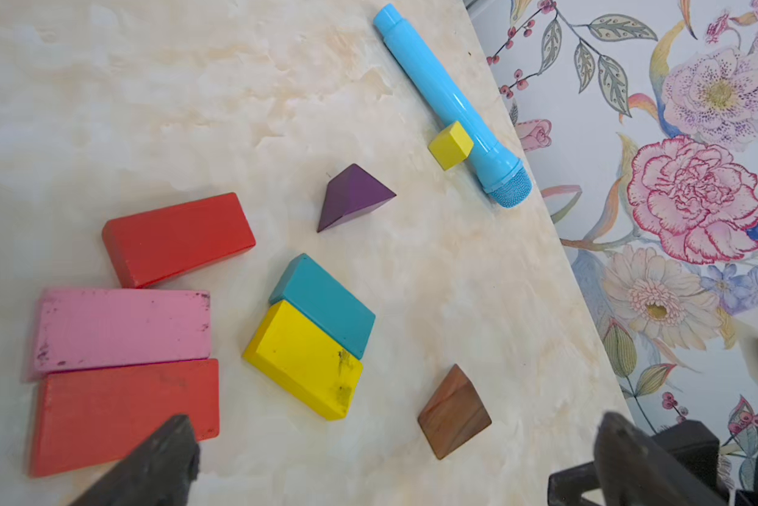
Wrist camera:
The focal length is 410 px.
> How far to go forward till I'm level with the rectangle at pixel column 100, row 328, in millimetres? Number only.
58
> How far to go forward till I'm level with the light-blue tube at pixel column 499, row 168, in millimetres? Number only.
332
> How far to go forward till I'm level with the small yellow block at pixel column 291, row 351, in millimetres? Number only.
91
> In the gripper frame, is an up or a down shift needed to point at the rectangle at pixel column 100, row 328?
down
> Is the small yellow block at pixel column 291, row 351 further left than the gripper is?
yes
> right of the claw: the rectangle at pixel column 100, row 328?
no
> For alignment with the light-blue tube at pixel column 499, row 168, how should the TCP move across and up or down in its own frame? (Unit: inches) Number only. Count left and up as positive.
-4.1, -2.8
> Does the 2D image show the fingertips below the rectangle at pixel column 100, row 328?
yes
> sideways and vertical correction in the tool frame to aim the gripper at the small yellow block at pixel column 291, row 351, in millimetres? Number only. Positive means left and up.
53, -66
